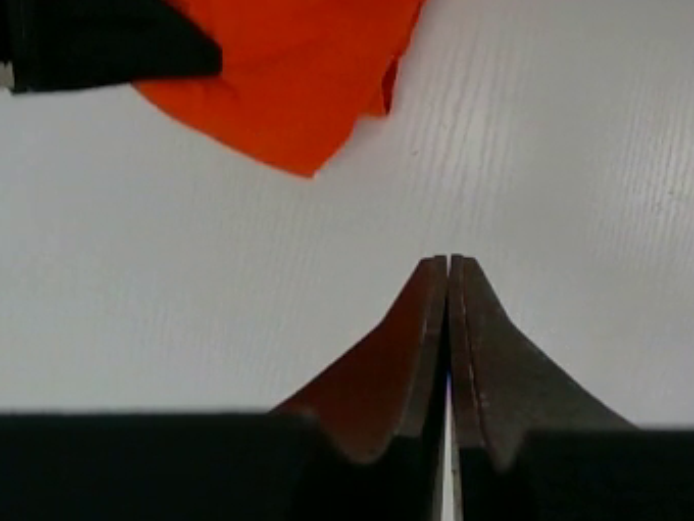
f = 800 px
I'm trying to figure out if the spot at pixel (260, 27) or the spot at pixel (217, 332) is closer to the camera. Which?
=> The spot at pixel (260, 27)
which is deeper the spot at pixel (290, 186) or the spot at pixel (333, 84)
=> The spot at pixel (290, 186)
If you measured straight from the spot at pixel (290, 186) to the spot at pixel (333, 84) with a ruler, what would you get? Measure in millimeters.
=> 77 mm
